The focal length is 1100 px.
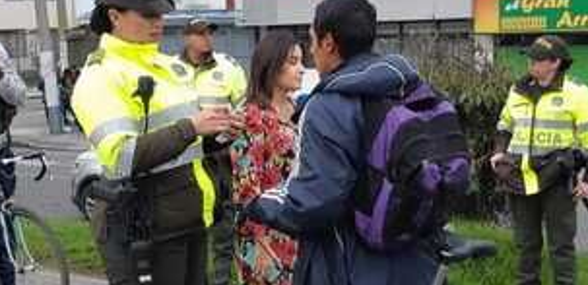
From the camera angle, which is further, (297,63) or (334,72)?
(297,63)

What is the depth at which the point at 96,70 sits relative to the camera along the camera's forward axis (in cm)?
409

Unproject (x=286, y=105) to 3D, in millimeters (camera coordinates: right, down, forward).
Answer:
(-42, -191, 5763)

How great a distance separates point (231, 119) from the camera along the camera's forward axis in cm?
387

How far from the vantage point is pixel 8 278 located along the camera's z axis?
678 cm

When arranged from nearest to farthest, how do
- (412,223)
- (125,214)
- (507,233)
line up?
1. (412,223)
2. (125,214)
3. (507,233)

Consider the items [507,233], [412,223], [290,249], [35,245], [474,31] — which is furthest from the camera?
[474,31]

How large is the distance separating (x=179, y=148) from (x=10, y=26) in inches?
2058

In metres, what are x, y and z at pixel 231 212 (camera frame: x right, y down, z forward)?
(-0.26, 0.29, 4.52)

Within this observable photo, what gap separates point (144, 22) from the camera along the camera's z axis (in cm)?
412

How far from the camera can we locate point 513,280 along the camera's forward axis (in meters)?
8.56

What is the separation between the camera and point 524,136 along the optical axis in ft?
22.7

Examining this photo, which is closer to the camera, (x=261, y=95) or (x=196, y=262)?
(x=196, y=262)

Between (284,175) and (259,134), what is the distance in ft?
0.79

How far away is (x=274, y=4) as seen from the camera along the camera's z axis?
3197cm

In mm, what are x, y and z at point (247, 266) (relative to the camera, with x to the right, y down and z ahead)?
(-217, 579, 5122)

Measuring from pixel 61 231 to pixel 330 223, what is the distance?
22.0 feet

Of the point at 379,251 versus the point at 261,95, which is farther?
the point at 261,95

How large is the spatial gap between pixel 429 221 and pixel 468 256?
193 mm

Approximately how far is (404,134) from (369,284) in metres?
0.49

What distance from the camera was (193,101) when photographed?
13.9ft

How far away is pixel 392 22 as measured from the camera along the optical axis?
98.9ft

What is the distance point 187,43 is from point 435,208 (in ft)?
14.0
